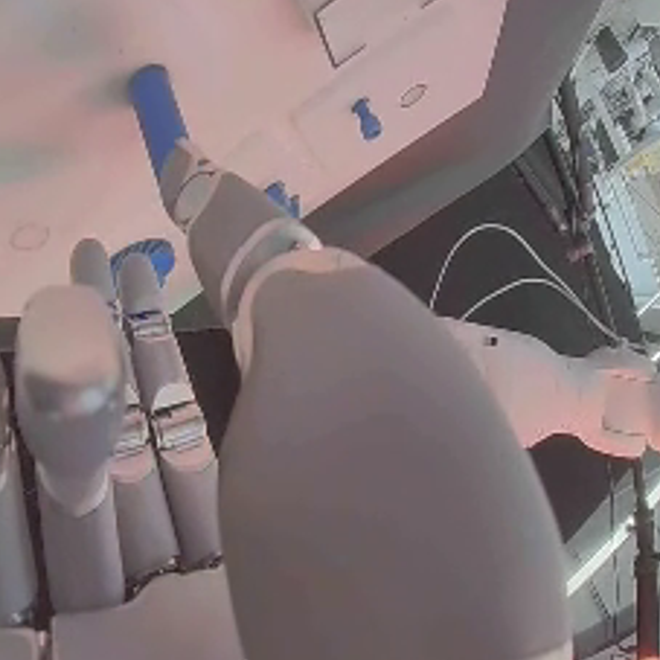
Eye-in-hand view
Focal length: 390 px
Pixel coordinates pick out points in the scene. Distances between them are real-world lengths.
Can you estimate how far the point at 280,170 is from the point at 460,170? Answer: ~39.0 centimetres
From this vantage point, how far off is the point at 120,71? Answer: Around 13.1 centimetres.
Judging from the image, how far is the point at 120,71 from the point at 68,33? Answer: Around 2.9 centimetres, point to point.
